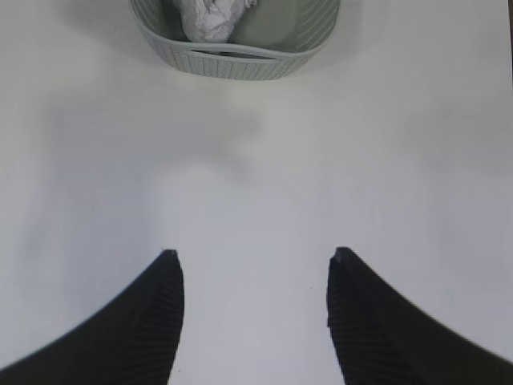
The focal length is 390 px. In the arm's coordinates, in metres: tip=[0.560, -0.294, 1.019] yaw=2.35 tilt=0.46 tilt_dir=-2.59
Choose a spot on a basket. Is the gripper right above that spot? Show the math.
Basket: pixel (241, 60)
Going straight down, the gripper lands at: (220, 210)
Offset right in the picture ≈ 0.013 m
Offset up in the picture ≈ 0.115 m
Picture right, in the arm's axes = (cos(yaw), sin(yaw)) = (cos(2.35), sin(2.35)) = (-0.703, 0.711)
Picture up, in the arm's axes = (-sin(yaw), cos(yaw)) = (-0.711, -0.703)
Move = offset right * picture right + offset up * picture up = 0.013 * (-0.703, 0.711) + 0.115 * (-0.711, -0.703) = (-0.091, -0.072) m
New position = tip + move = (0.560, -0.294) + (-0.091, -0.072) = (0.469, -0.366) m
Length of the move = sqrt((-0.091)^2 + (-0.072)^2) = 0.116 m
Lined up (within 0.02 m)? 0.116 >= 0.02, so no
